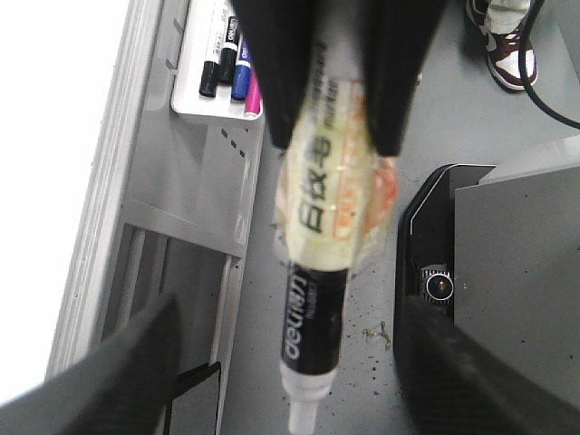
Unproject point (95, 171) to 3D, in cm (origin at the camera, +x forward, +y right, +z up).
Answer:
(24.8, -10.8, 1.5)

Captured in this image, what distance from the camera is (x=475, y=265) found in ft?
2.42

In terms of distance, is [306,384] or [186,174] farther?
[186,174]

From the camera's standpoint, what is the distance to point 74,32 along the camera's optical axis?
9.69 inches

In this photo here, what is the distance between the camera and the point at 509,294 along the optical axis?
633 mm

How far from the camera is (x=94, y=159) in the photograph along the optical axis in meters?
0.25

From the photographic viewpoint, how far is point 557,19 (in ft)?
1.43

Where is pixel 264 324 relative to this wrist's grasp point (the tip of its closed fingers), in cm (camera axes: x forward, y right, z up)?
(92.5, -6.1, -25.9)

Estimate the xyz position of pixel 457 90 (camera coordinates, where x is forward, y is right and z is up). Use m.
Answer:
(1.096, 0.406, 0.266)

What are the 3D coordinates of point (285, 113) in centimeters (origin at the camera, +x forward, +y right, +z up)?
(8.9, -0.1, 1.7)

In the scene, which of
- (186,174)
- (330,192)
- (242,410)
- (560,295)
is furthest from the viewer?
(242,410)

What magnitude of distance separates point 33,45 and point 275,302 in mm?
883

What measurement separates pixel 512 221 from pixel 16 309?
61.2 centimetres

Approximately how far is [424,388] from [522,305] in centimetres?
58.8

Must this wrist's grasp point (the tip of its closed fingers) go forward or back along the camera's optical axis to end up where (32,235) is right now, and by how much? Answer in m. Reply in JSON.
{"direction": "forward", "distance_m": 0.110}

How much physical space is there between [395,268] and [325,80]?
3.191 ft

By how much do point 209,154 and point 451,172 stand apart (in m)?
0.60

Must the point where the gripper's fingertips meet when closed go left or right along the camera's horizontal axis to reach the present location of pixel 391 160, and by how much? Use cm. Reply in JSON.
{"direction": "right", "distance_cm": 2.3}

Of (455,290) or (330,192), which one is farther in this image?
(455,290)

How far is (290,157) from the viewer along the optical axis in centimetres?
9.6

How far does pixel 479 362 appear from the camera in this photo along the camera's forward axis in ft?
0.27

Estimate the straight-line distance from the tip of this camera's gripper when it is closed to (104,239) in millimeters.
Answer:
165

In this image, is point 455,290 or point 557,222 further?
point 455,290

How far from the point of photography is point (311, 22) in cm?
8.4

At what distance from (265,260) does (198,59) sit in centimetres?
70.6

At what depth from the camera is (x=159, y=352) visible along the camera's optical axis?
0.10 m

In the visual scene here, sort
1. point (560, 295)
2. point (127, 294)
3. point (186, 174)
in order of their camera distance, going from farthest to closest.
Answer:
point (560, 295), point (186, 174), point (127, 294)
